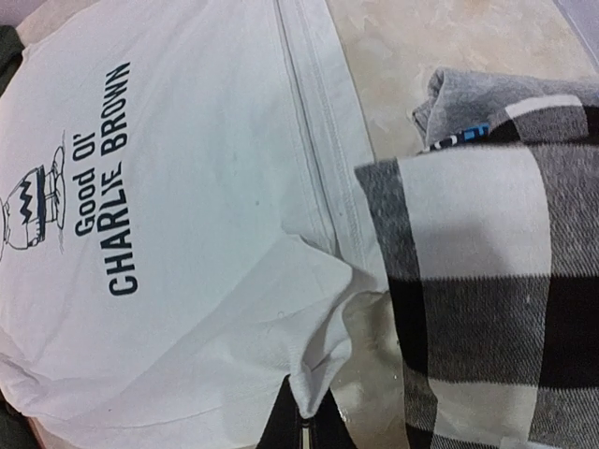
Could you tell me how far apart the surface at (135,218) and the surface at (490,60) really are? ~29.5 cm
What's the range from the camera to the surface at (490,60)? ~18.9 cm
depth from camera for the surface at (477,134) ~13.7 cm
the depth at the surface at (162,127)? ~22.4 cm
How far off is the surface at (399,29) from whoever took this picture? ~20.3 cm
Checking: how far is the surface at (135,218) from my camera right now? ~21.9 cm
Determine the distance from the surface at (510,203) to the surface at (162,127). ~23.3 cm
